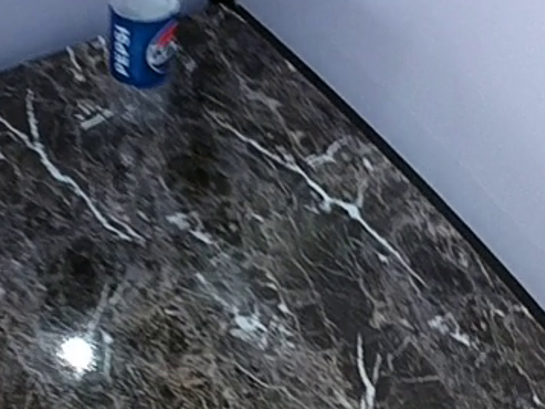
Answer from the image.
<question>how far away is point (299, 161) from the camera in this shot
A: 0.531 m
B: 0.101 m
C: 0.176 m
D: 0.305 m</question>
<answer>A</answer>
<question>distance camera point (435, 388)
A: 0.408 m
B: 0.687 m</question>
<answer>A</answer>
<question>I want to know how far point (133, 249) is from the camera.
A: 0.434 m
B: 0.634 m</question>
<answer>A</answer>
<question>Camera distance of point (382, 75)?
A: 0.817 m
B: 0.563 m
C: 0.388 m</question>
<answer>B</answer>
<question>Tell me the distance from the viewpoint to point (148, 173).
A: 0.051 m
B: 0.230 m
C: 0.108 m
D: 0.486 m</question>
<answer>D</answer>
